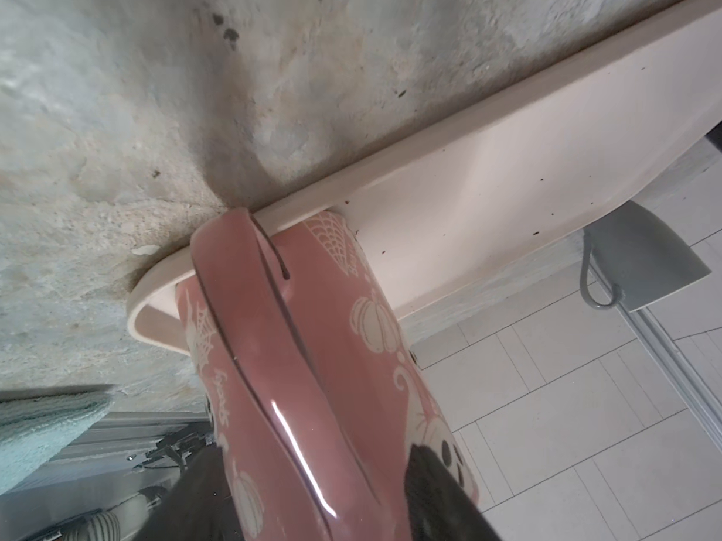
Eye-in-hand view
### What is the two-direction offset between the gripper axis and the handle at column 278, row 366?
left: 0.8cm / up: 2.1cm

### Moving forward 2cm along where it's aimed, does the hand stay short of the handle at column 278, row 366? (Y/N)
N

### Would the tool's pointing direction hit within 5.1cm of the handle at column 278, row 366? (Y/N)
Y

